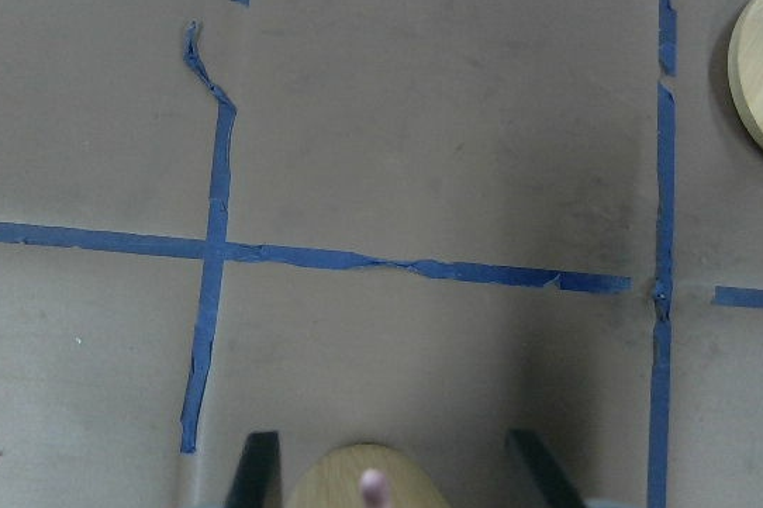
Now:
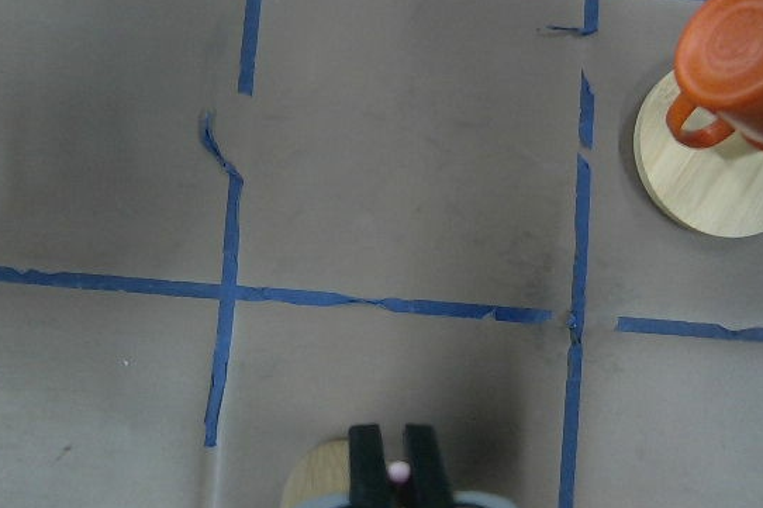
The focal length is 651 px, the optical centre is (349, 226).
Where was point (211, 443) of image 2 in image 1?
[190, 449]
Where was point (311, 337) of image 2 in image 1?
[322, 309]
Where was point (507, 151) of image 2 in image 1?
[570, 77]
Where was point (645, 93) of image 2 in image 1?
[740, 8]
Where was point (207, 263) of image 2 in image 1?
[189, 213]
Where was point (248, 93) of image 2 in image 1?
[244, 2]
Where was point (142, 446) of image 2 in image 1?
[98, 452]
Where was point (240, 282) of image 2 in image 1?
[230, 237]
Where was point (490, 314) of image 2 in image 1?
[553, 281]
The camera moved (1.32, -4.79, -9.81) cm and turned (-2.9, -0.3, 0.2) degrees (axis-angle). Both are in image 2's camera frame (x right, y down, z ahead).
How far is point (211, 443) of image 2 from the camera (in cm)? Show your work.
Same point in image 1: (190, 449)
Lens distortion: small
Corrected for the turn = (190, 449) rotated by (2.9, 0.3, -0.2) degrees = (197, 413)
Disparity in y = 413 - 443 = -30 px
Pixels from centre = 413 - 226 = 187 px
Depth = (focal length · move down - pixels from centre · move ahead) / disparity = (651 · (-4.79) - 187 · (-9.81)) / (-30) = (-3118.29 - (-1834.47)) / (-30) = -1283.82 / (-30) = 42.8 cm
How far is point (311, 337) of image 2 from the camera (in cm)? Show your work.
Same point in image 1: (322, 309)
Lens distortion: small
Corrected for the turn = (322, 309) rotated by (2.9, 0.3, -0.2) degrees = (326, 276)
Disparity in y = 276 - 337 = -61 px
Pixels from centre = 276 - 226 = 50 px
Depth = (focal length · move down - pixels from centre · move ahead) / disparity = (651 · (-4.79) - 50 · (-9.81)) / (-61) = (-3118.29 - (-490.5)) / (-61) = -2627.79 / (-61) = 43.1 cm
